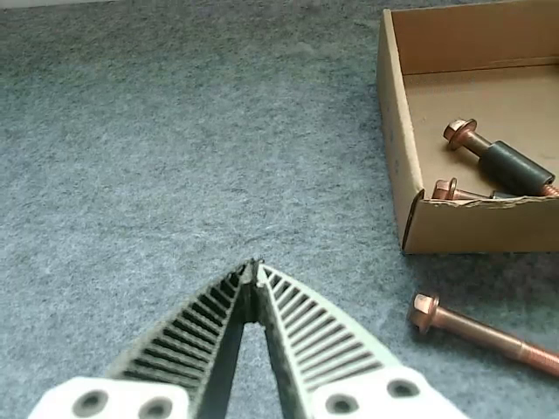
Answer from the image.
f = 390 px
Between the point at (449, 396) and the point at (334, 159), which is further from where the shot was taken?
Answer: The point at (334, 159).
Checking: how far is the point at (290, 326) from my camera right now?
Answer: 99 mm.
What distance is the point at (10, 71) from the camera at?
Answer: 381 mm.
